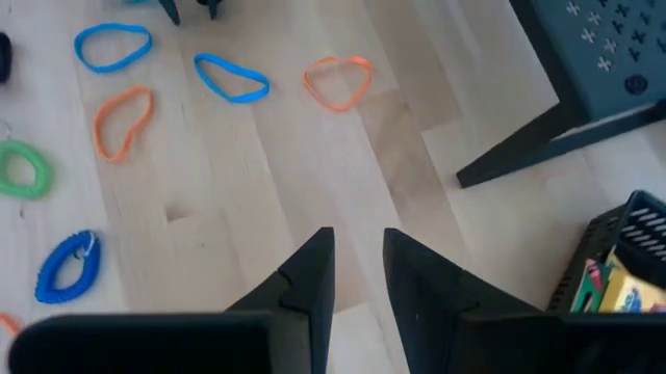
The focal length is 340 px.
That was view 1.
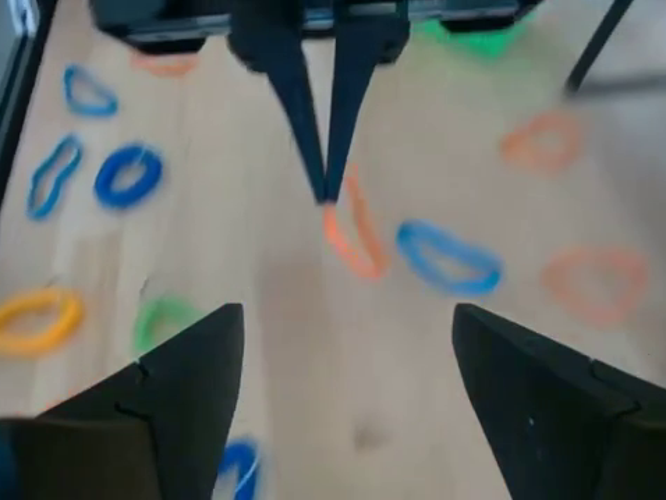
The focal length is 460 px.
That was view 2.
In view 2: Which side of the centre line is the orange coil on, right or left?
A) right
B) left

A) right

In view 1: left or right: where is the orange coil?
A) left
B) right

A) left

